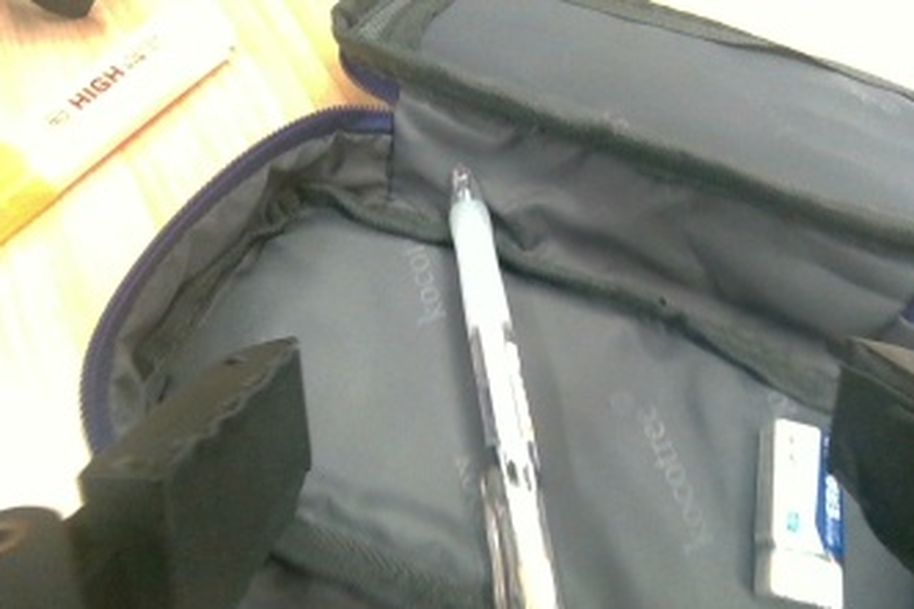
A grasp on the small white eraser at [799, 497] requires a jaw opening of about 2 centimeters.
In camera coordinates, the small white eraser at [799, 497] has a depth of 15 centimeters.
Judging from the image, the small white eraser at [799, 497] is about 4 centimeters long.
